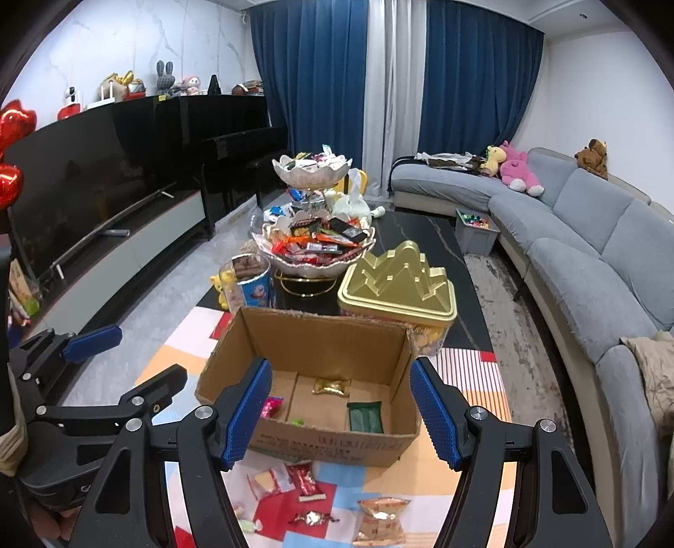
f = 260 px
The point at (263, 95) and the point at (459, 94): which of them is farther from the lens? The point at (263, 95) is the farther one.
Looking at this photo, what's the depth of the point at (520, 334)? 1.02m, roughly.
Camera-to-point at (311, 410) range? Close to 0.37m.
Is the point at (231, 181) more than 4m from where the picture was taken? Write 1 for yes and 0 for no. 0
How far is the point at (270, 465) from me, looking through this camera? Its depth is about 0.30m.
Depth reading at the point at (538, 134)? 1.77m from the camera.
